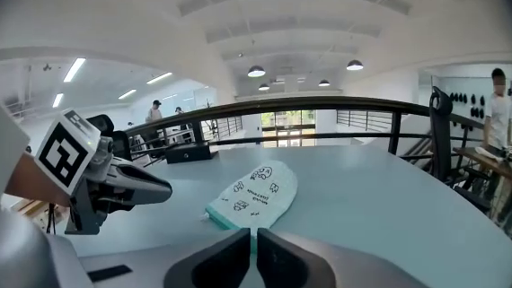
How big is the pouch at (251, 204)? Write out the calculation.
Actual span ≈ 18.2 cm
Edge pixels: (223, 229), (291, 169)
Span in pixels = √((291 - 223)² + (229 - 169)²) = 91 px
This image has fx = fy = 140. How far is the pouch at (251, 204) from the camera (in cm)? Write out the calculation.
Distance = focal length · actual span / span in pixels = 140 · 18.2 / 91 = 28.0 cm
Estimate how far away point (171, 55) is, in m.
2.653
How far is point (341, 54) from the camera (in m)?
3.791
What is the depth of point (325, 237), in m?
0.188
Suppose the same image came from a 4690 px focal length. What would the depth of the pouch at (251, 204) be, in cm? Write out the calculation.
Distance = focal length · actual span / span in pixels = 4690 · 18.2 / 91 = 938.0 cm
